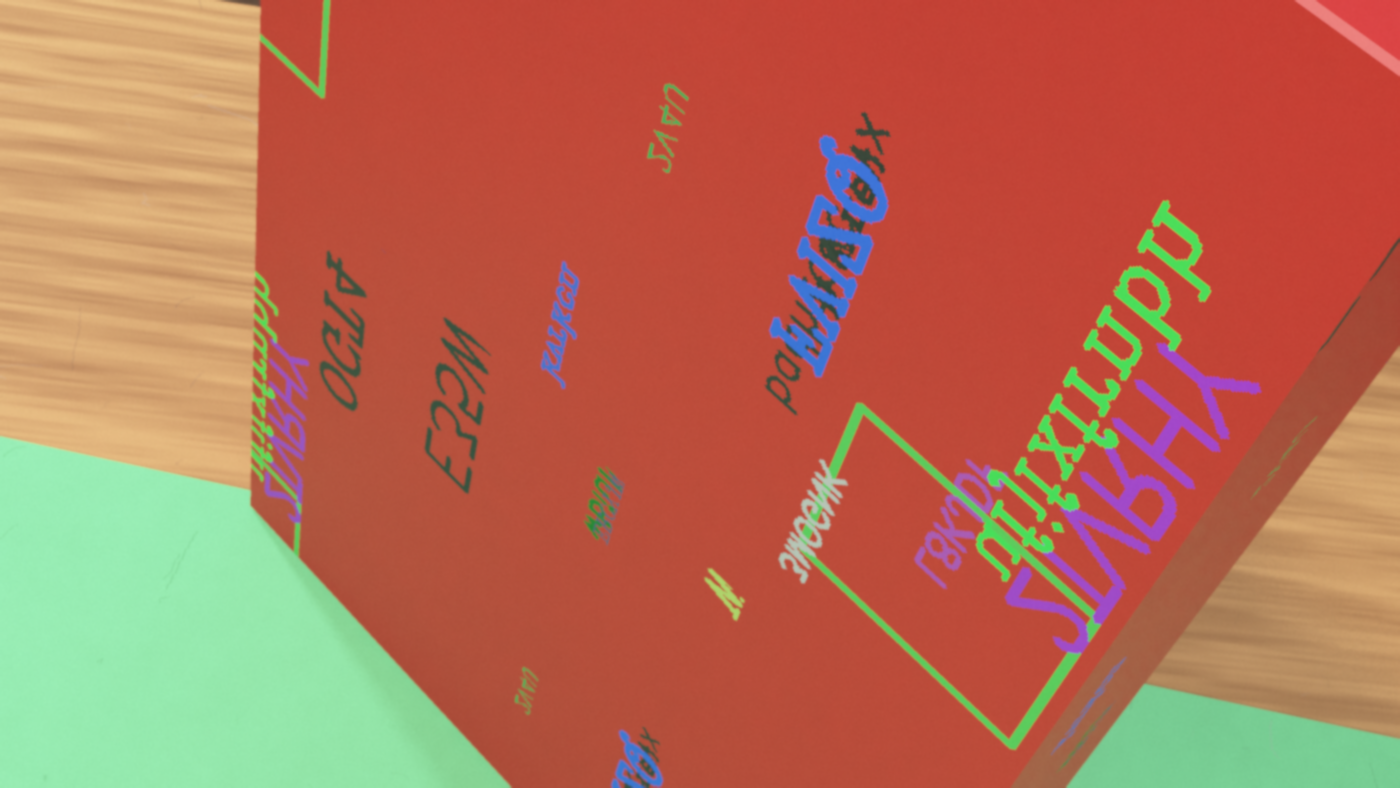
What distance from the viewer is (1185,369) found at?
223mm

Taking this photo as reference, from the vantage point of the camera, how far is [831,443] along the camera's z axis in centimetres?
27.9

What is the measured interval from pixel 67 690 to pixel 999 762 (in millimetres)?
227

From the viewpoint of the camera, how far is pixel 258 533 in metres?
0.455

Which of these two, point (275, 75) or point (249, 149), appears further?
point (249, 149)

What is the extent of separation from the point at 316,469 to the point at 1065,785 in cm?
17.2

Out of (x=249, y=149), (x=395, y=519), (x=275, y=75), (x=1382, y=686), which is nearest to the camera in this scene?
(x=275, y=75)

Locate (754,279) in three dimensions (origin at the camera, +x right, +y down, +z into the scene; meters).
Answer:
(0.008, -0.016, 0.273)

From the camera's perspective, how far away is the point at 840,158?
248 millimetres

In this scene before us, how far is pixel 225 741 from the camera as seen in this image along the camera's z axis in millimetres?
421

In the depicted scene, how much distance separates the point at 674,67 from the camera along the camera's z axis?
0.263 metres

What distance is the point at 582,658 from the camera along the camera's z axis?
37.1cm

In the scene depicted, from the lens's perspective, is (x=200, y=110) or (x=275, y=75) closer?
(x=275, y=75)

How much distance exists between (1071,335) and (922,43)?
0.040 meters

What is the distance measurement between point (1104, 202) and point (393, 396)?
18.9 cm

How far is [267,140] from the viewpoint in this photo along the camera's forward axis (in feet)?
1.183

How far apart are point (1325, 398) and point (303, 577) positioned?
0.892ft

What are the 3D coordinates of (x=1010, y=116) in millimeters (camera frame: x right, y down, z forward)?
(36, -32, 223)

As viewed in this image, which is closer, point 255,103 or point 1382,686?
point 1382,686

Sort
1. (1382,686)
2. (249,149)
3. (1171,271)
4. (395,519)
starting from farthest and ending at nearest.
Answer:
(249,149), (1382,686), (395,519), (1171,271)

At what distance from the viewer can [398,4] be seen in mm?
306

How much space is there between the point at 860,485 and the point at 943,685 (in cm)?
3.4

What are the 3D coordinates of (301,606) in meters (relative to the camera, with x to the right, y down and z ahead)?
(-0.092, 0.049, 0.445)
